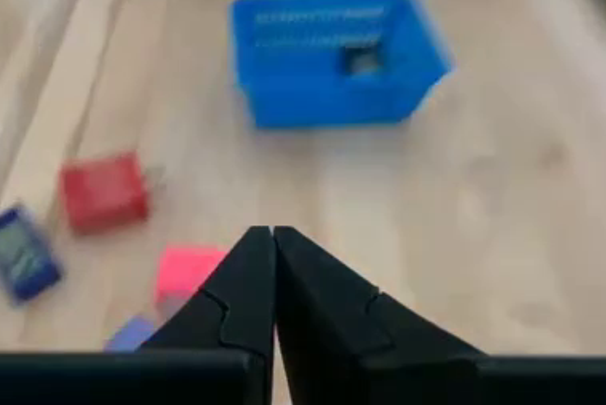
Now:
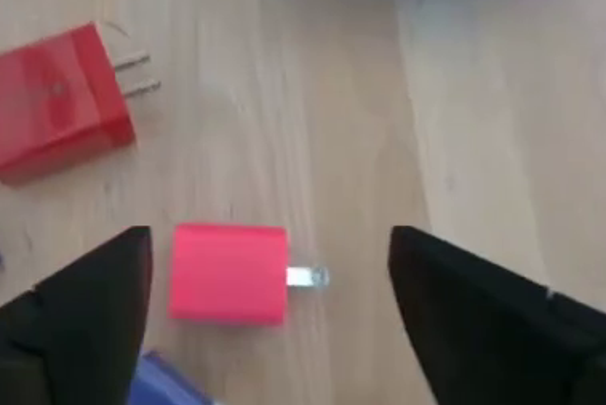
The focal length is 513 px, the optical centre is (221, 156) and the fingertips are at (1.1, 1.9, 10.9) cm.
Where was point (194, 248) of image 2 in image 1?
[173, 258]
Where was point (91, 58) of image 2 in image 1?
[130, 169]
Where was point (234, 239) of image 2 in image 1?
[196, 254]
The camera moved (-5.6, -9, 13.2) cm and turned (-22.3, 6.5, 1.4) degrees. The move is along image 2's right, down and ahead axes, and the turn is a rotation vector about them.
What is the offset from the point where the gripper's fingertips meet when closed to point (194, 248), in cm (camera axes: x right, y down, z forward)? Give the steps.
Same point in image 1: (173, 258)
Lens distortion: small
With the camera's turn undone = (173, 258) rotated by (22.3, -6.5, -1.4) degrees = (113, 58)
Shift in y = 58 - 248 = -190 px
Pixels from centre = 58 - 156 = -98 px
Depth = (focal length * move down - pixels from centre * move ahead) / shift = (513 * (-9) - (-98) * 13.2) / (-190) = (-4617 - (-1293.6)) / (-190) = -3323.4 / (-190) = 17.5 cm
Right of the camera = (x - centre x) * depth / focal length = (194 - 221) * 17.5 / 513 = -0.9 cm
Down from the camera = (y - centre y) * depth / focal length = (248 - 156) * 17.5 / 513 = 3.1 cm
Offset = (right, down, depth) - fingertips = (-0.9, 3.1, 17.5) - (1.1, 1.9, 10.9) = (-2.0, 1.2, 6.6) cm
Is that point where the fingertips would close? no
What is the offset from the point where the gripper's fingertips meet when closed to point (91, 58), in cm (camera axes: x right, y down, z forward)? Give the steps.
Same point in image 1: (130, 169)
Lens distortion: small
With the camera's turn undone = (130, 169) rotated by (22.3, -6.5, -1.4) degrees = (57, -39)
Shift in y = -39 - 58 = -97 px
Pixels from centre = -39 - 156 = -195 px
Depth = (focal length * move down - pixels from centre * move ahead) / shift = (513 * (-9) - (-195) * 13.2) / (-97) = (-4617 - (-2574)) / (-97) = -2043 / (-97) = 21.1 cm
Right of the camera = (x - centre x) * depth / focal length = (91 - 221) * 21.1 / 513 = -5.3 cm
Down from the camera = (y - centre y) * depth / focal length = (58 - 156) * 21.1 / 513 = -4.0 cm
Offset = (right, down, depth) - fingertips = (-5.3, -4.0, 21.1) - (1.1, 1.9, 10.9) = (-6.4, -5.9, 10.2) cm
Is that point where the fingertips would close? no
